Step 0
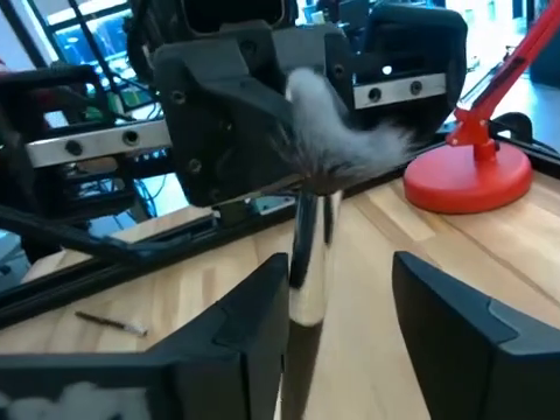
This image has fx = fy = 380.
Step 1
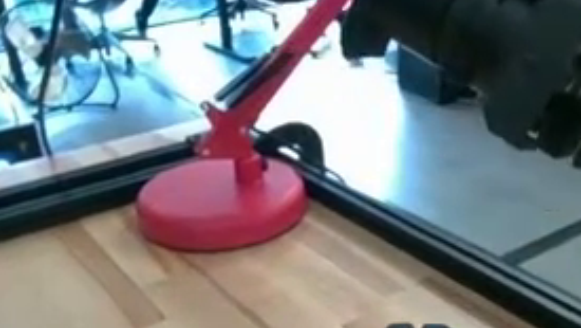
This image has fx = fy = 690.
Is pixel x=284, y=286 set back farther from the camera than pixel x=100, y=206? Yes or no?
no

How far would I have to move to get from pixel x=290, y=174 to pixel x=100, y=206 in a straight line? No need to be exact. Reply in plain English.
Around 18 centimeters.

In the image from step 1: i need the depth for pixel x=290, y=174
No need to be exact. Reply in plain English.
Pixel x=290, y=174 sits about 64 centimeters away.

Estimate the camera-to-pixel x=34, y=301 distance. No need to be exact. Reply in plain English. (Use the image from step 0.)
Somewhere near 51 centimeters.

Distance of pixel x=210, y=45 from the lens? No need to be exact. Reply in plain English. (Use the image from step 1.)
Close to 500 centimeters.

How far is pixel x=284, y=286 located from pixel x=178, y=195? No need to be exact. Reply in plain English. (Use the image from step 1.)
I get 15 centimeters.

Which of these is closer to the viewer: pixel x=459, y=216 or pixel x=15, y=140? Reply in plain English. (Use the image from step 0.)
Pixel x=15, y=140 is nearer the lens.

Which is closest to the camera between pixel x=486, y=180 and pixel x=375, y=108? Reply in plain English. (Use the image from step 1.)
Pixel x=486, y=180 is the nearer one.

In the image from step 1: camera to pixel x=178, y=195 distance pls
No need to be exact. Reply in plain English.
60 centimeters.

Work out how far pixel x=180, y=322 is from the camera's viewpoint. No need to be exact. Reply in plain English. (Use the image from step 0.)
It's about 40 centimeters away.

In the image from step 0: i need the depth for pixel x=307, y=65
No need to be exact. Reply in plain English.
I'd estimate 13 centimeters.

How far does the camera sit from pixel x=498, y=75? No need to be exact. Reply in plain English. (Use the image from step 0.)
Looks like 40 centimeters.

